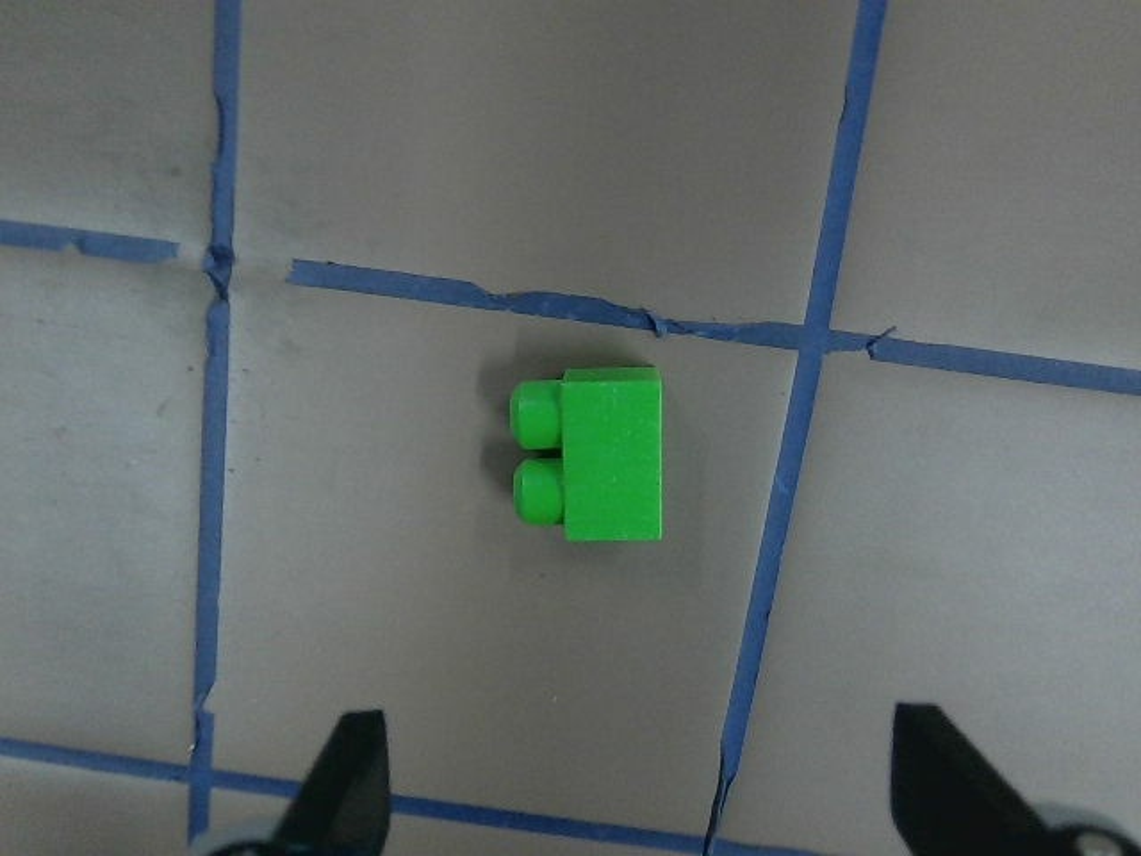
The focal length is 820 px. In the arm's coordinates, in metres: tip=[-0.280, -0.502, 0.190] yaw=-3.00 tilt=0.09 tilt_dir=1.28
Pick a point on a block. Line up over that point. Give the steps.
Block: pixel (596, 419)
Going straight down, the gripper lands at: (623, 510)
Offset right in the image ≈ -0.009 m
Offset up in the image ≈ 0.036 m
Image right, in the arm's axes = (cos(yaw), sin(yaw)) = (cos(-3.00), sin(-3.00)) = (-0.990, -0.141)
Image up, in the arm's axes = (-sin(yaw), cos(yaw)) = (0.141, -0.990)
Move = offset right × image right + offset up × image up = -0.009 × (-0.990, -0.141) + 0.036 × (0.141, -0.990) = (0.014, -0.034) m
New position = tip + move = (-0.280, -0.502) + (0.014, -0.034) = (-0.266, -0.536) m
Distance to move = √(0.014² + (-0.034)²) = 0.037 m
Lined up already (within 0.02 m)? 0.037 ≥ 0.02, so no
